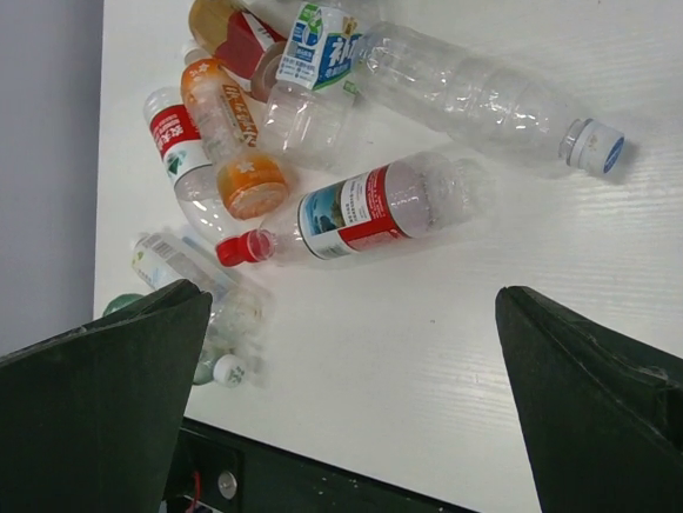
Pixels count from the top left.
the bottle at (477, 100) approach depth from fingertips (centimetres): 23.7
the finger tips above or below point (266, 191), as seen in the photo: below
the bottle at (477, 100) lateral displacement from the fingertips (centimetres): right by 9.2
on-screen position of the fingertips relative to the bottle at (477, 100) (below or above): below
